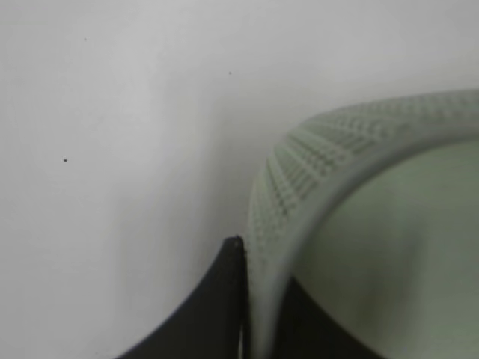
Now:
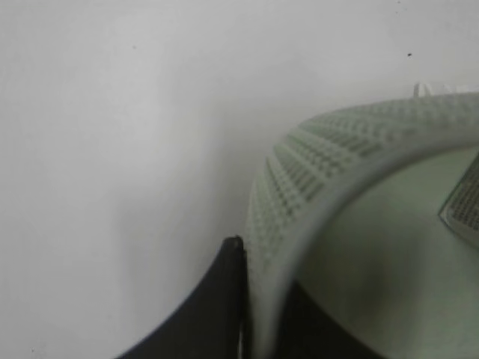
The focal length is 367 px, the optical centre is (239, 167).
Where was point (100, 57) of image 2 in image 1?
[201, 78]
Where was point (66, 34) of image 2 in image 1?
[172, 54]
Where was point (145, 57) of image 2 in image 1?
[242, 81]
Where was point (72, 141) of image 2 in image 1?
[164, 155]
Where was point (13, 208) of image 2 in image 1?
[100, 212]
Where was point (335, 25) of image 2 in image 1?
[424, 66]
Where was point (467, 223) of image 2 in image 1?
out of view
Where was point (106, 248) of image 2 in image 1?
[181, 258]
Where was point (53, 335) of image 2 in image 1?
[120, 336]
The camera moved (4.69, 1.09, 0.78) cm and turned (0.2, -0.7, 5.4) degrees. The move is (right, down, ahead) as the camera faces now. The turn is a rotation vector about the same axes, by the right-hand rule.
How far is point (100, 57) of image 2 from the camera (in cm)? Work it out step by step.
In image 1: (201, 78)
Lens distortion: small
With the camera's turn undone = (201, 78) rotated by (-0.2, 0.7, -5.4) degrees = (197, 83)
Shift in x = 197 - 100 = 97 px
Pixels from centre = 197 - 239 = -42 px
Depth = (focal length * move right - pixels from centre * move ahead) / shift = (367 * 4.69 - (-42) * 0.78) / 97 = (1721.23 - (-32.76)) / 97 = 1753.99 / 97 = 18.1 cm
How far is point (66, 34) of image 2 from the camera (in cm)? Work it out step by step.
In image 1: (172, 54)
Lens distortion: small
With the camera's turn undone = (172, 54) rotated by (-0.2, 0.7, -5.4) degrees = (166, 62)
Shift in x = 166 - 66 = 100 px
Pixels from centre = 166 - 239 = -73 px
Depth = (focal length * move right - pixels from centre * move ahead) / shift = (367 * 4.69 - (-73) * 0.78) / 100 = (1721.23 - (-56.94)) / 100 = 1778.17 / 100 = 17.8 cm
